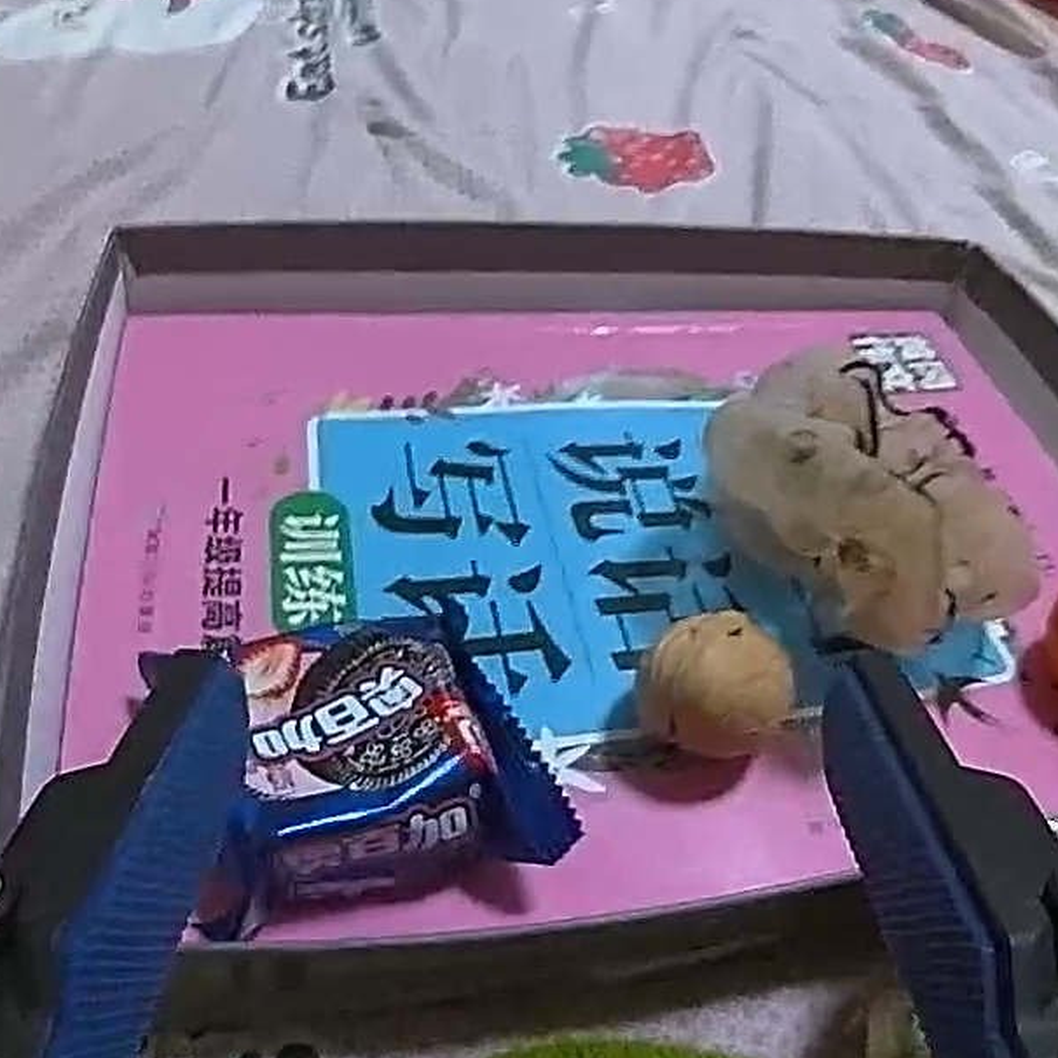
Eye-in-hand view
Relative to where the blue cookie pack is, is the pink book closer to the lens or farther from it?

farther

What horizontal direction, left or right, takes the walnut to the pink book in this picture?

left

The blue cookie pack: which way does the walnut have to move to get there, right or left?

left

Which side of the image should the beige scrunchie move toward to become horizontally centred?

left

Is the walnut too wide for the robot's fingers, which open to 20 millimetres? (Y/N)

Y.

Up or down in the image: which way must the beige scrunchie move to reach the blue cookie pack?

down

